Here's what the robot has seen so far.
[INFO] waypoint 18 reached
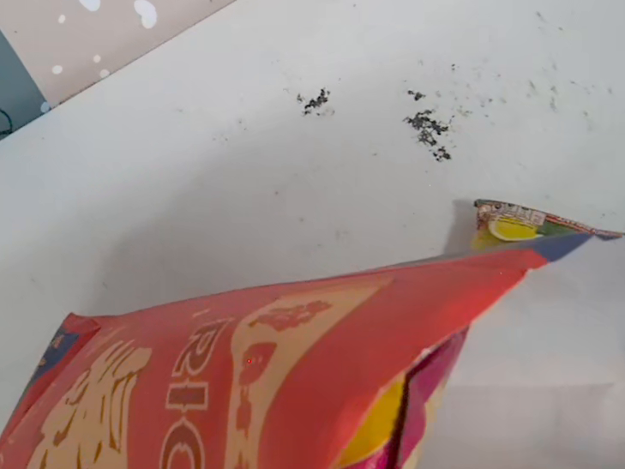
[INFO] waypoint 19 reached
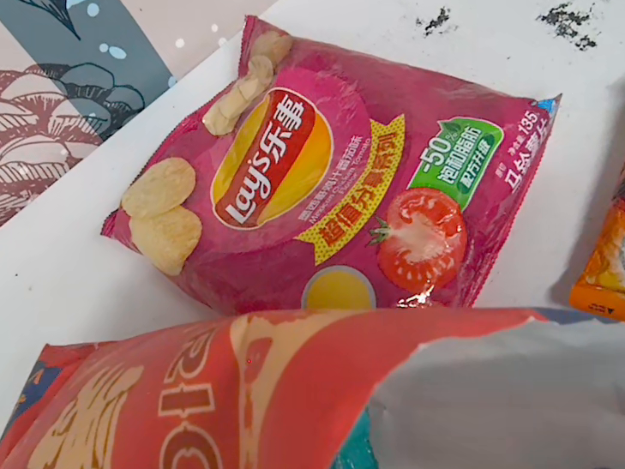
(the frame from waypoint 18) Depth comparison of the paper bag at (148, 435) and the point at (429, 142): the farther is the point at (429, 142).
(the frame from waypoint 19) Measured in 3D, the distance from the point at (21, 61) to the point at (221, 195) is 21.6 centimeters.
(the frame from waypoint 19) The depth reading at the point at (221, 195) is 38.9 centimeters.
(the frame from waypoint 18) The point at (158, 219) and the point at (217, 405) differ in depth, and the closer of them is the point at (217, 405).
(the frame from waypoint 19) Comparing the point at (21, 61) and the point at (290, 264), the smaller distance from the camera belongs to the point at (290, 264).
